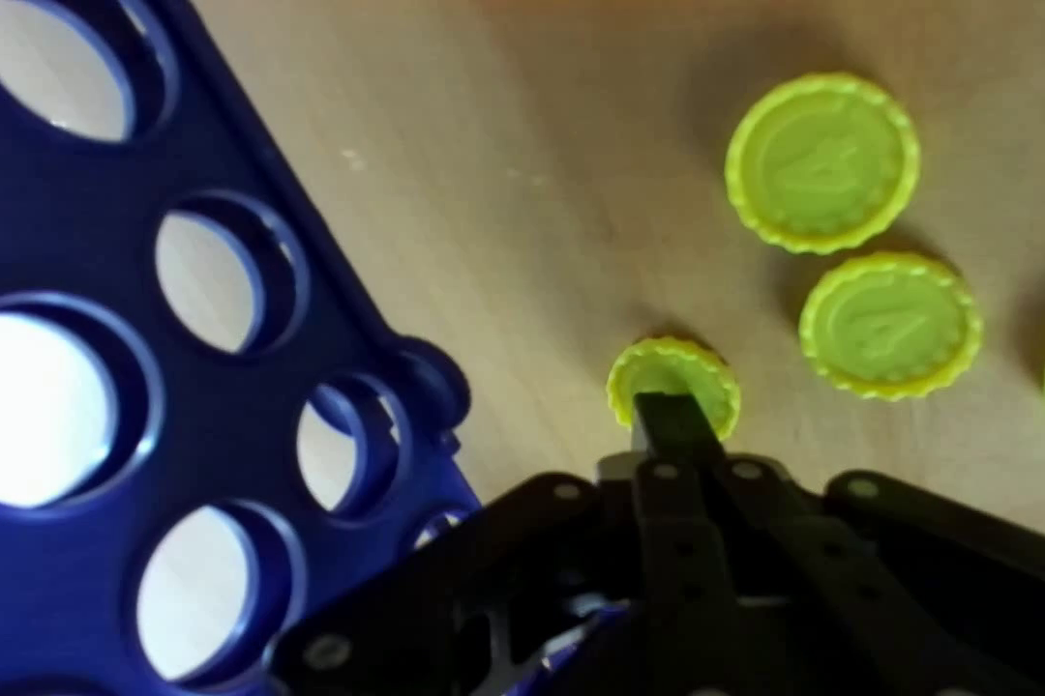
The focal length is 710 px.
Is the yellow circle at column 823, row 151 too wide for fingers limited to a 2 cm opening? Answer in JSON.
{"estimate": true}

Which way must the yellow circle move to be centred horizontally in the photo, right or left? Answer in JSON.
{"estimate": "left"}

